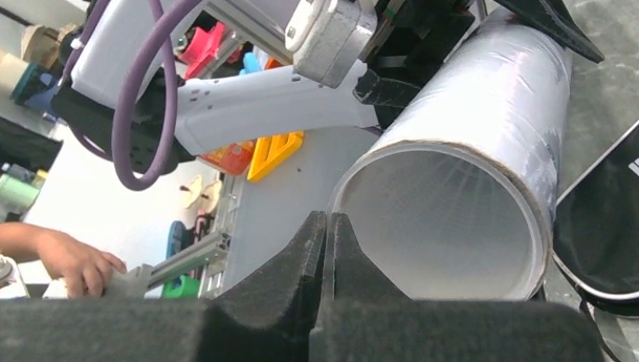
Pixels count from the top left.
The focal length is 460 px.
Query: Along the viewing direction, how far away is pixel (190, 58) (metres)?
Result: 1.461 m.
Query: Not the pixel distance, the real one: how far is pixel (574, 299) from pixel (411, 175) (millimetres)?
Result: 253 mm.
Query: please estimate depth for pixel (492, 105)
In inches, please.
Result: 5.9 in.
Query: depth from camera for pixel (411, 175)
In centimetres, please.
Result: 15.5 cm.
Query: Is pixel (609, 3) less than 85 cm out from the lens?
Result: Yes.
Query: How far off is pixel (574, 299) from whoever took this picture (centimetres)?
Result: 33.0 cm.
